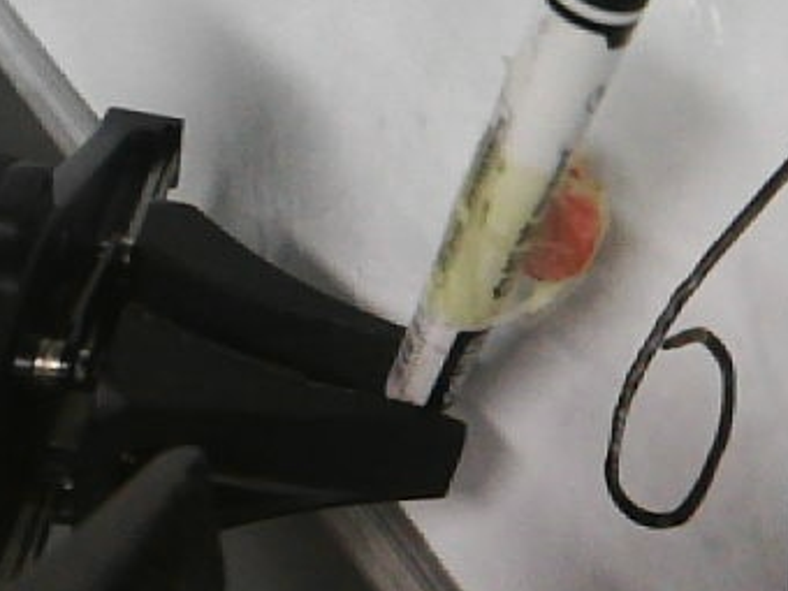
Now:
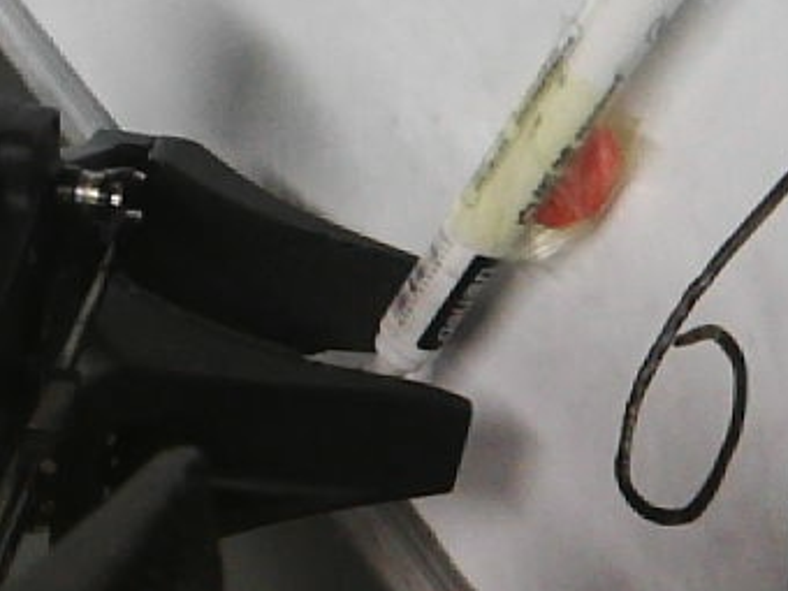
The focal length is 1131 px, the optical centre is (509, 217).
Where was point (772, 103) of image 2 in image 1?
[758, 105]
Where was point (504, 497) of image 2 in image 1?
[494, 501]
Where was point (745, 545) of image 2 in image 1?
[734, 548]
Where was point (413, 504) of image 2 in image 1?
[404, 508]
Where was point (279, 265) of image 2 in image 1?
moved
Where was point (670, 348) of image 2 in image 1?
[658, 351]
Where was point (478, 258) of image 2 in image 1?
moved
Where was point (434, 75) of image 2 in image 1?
[422, 77]
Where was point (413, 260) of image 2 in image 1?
moved
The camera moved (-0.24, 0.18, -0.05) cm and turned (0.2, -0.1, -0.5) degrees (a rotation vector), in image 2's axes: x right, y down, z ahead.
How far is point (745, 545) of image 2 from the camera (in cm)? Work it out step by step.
Same point in image 1: (734, 548)
Lens distortion: small
With the camera's turn undone = (734, 548) rotated by (-0.2, 0.1, 0.5) degrees = (733, 554)
Disparity in x = 733 - 745 = -12 px
Pixels from centre = 733 - 509 = 224 px
Depth = (focal length * move right - pixels from centre * move ahead) / disparity = (1131 * (-0.24) - 224 * (-0.05)) / (-12) = (-271.44 - (-11.2)) / (-12) = -260.24 / (-12) = 21.7 cm
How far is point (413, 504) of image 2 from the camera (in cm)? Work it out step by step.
Same point in image 1: (404, 508)
Lens distortion: small
With the camera's turn undone = (404, 508) rotated by (-0.2, 0.1, 0.5) degrees = (403, 511)
Disparity in x = 403 - 413 = -10 px
Pixels from centre = 403 - 509 = -106 px
Depth = (focal length * move right - pixels from centre * move ahead) / disparity = (1131 * (-0.24) - (-106) * (-0.05)) / (-10) = (-271.44 - 5.3) / (-10) = -276.74 / (-10) = 27.7 cm
